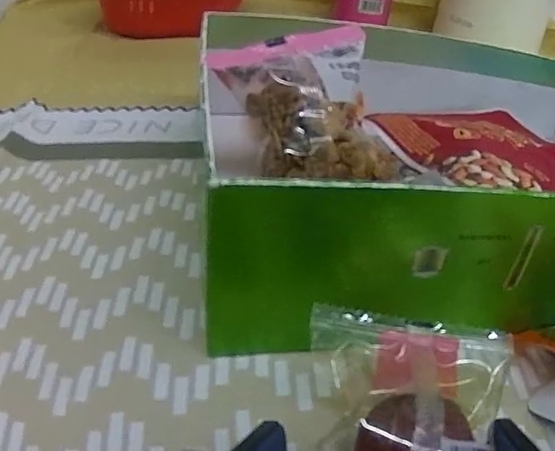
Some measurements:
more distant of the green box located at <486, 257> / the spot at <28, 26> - the spot at <28, 26>
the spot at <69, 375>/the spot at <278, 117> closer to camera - the spot at <69, 375>
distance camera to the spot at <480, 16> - 22.1 inches
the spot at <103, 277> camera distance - 8.7 inches
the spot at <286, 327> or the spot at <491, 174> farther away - the spot at <491, 174>
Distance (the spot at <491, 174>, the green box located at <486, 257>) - 3.2 inches
